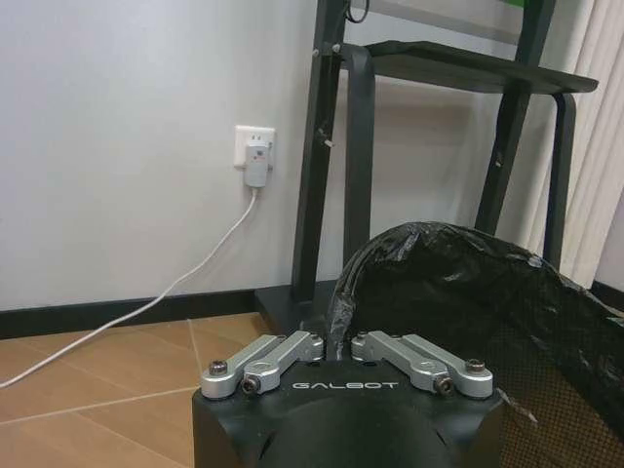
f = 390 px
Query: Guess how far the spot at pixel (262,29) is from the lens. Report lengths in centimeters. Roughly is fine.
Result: 74 cm
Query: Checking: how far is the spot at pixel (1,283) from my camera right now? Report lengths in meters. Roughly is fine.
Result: 0.71 m
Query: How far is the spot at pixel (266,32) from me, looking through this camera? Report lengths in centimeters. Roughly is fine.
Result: 74 cm
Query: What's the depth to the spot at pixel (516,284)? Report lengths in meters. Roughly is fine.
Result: 0.27 m
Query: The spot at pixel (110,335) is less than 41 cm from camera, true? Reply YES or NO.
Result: NO
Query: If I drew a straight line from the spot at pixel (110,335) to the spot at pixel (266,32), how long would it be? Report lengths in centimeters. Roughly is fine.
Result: 68 cm
